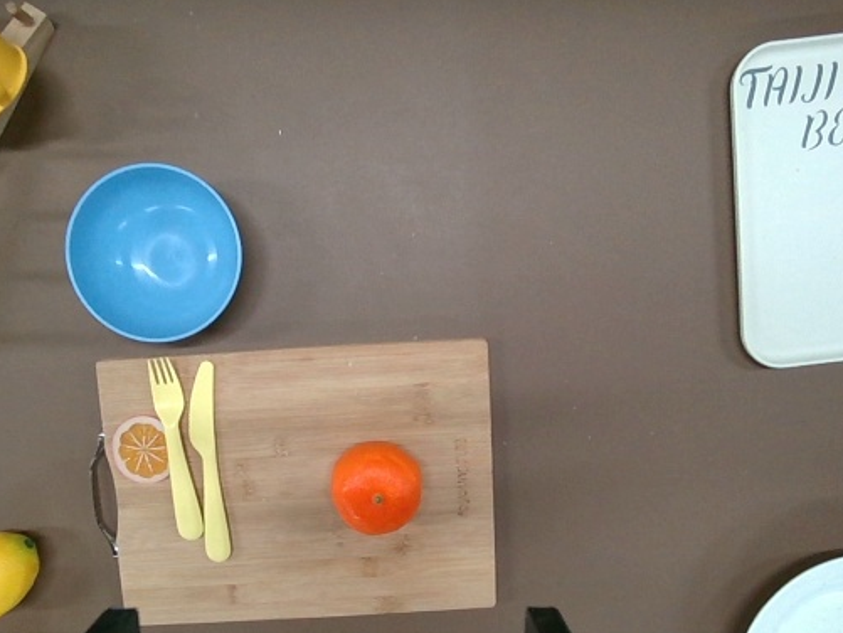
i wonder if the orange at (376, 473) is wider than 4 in No
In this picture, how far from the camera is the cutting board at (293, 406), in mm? The depth is 551 mm.
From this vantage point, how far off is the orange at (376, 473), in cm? 50.3 cm, roughly.
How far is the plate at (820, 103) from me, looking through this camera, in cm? Looks like 53.2 cm.
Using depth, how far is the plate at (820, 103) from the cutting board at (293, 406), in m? Straight line: 0.502 m.
